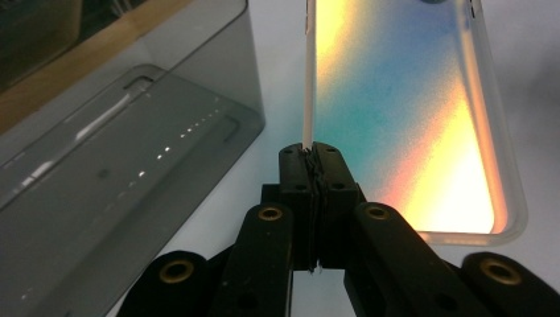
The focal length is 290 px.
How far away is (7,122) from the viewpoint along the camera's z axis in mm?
259

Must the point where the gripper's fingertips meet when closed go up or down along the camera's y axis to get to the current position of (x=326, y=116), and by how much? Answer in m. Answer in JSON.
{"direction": "up", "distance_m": 0.024}

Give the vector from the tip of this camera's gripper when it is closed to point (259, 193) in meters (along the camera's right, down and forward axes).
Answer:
(-0.024, 0.017, 0.087)

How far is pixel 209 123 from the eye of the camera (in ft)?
0.553

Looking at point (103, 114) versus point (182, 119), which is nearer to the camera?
point (182, 119)

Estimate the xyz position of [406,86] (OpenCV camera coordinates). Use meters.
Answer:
(0.051, -0.029, 0.115)

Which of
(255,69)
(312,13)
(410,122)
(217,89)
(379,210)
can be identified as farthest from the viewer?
(255,69)

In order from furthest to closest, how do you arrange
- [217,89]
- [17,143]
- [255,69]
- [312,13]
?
[17,143] > [255,69] > [217,89] > [312,13]

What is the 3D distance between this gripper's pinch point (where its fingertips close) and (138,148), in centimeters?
7.8

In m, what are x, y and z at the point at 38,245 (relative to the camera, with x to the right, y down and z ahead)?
(-0.094, 0.034, 0.111)

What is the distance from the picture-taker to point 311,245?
0.078m

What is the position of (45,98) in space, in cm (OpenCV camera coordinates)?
(-22.5, -5.8, 27.3)

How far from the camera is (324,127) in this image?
0.112 metres

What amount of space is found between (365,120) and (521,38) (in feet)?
0.897

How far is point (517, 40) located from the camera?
272mm

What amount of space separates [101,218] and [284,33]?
0.252 metres

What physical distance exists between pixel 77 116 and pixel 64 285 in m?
0.179

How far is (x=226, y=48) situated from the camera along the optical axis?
151 mm

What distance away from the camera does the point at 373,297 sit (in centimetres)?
6.0

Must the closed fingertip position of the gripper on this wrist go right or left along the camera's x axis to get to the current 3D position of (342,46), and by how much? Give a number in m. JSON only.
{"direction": "right", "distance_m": 0.019}

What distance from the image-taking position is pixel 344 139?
109 millimetres

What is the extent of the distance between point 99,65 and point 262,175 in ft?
0.720

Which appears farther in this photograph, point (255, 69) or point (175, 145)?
point (255, 69)

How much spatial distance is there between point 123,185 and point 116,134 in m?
0.029

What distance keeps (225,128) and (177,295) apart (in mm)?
143

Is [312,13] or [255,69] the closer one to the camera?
[312,13]

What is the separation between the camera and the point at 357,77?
12.1 centimetres
